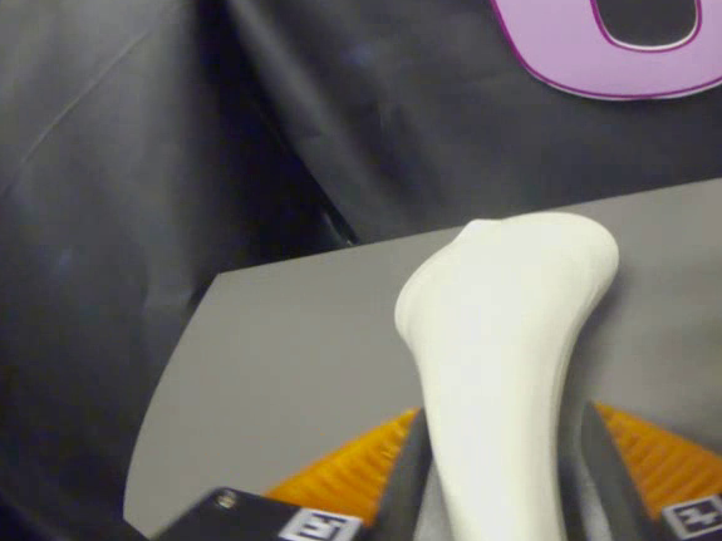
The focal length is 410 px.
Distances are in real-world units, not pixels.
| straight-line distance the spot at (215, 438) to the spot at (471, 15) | 46.9 cm |
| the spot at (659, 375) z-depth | 13.1 cm |
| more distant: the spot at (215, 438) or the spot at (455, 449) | the spot at (215, 438) |
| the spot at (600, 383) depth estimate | 14.5 cm |
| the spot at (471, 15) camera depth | 32.3 cm |
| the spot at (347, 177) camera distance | 48.2 cm |
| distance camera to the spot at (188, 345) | 36.8 cm |
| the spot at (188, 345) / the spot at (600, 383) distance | 35.0 cm |
